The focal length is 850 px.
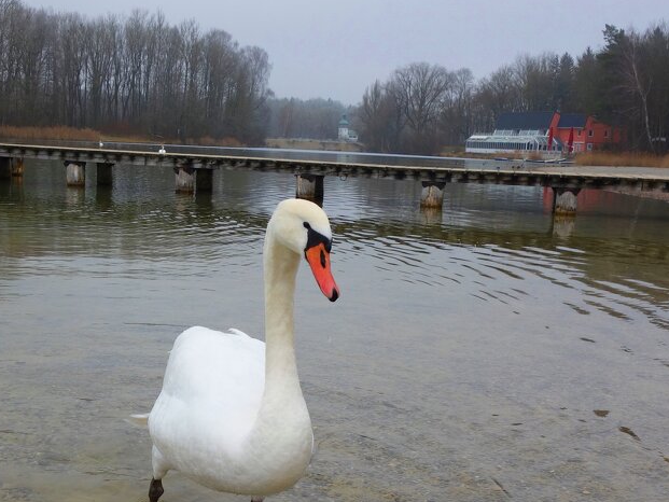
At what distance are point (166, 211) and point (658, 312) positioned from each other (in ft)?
48.3

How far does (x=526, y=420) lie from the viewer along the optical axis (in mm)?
6491

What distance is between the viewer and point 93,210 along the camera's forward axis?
2230cm

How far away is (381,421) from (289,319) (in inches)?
104

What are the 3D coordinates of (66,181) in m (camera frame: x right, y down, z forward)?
(-9.80, -2.56, 30.34)

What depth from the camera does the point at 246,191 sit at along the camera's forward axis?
33933 mm

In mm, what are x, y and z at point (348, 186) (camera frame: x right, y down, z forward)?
(602, -3005, 40749)

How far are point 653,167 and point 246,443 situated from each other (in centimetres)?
5206

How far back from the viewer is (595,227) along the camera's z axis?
942 inches

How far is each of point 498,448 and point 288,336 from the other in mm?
2600

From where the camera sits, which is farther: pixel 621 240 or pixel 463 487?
pixel 621 240

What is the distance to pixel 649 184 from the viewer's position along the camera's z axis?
24545mm

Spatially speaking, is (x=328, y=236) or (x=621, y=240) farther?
(x=621, y=240)

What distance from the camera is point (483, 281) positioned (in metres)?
13.5

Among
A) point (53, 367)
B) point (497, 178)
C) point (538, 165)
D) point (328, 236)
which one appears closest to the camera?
point (328, 236)

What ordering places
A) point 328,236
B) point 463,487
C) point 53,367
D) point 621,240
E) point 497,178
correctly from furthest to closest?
1. point 497,178
2. point 621,240
3. point 53,367
4. point 463,487
5. point 328,236

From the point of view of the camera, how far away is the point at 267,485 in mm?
3598

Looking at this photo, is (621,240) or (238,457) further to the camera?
(621,240)

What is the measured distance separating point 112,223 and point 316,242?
54.6ft

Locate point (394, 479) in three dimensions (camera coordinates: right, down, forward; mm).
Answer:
(364, 1391, 5122)

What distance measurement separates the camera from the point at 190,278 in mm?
12252

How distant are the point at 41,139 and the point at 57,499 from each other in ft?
227

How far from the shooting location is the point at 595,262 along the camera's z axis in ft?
53.9
